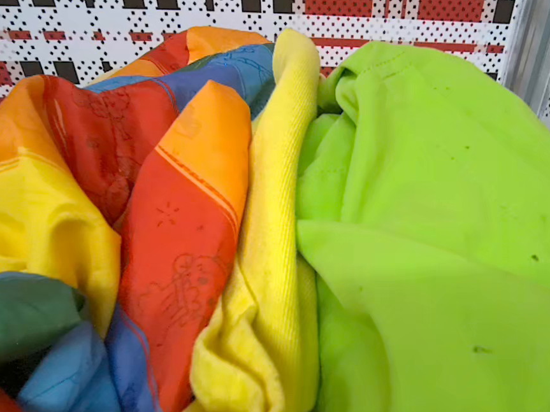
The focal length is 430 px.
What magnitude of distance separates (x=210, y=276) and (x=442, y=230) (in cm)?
8.2

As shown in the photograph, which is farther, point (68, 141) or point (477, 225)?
point (68, 141)

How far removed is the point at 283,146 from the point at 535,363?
4.62 inches

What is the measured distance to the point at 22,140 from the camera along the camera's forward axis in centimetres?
18.2

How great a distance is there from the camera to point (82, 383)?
0.489ft

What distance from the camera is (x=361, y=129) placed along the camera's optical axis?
0.550 feet

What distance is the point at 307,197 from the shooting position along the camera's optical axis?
166 mm

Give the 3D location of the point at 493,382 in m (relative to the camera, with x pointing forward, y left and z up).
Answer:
(0.097, -0.055, -0.041)

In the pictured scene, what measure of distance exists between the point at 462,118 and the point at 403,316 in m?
0.09

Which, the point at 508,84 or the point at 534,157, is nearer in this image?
the point at 534,157

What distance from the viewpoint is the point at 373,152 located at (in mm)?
162

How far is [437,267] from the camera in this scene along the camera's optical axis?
11.9 centimetres

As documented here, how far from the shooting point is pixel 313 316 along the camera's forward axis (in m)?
0.14

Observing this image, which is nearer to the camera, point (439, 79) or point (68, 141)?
point (439, 79)

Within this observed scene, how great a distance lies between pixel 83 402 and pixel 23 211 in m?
0.07

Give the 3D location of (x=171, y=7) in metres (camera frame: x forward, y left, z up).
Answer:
(0.448, 0.094, 0.176)

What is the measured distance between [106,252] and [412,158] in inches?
4.68

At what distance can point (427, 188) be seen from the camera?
15.1 centimetres

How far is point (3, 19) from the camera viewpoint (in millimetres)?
458

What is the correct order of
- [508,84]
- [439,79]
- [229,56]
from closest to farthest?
[439,79], [229,56], [508,84]

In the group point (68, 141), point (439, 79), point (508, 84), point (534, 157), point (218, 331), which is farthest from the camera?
point (508, 84)

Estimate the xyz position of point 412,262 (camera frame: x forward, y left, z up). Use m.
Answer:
(0.123, -0.042, -0.016)

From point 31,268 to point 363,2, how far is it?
385 millimetres
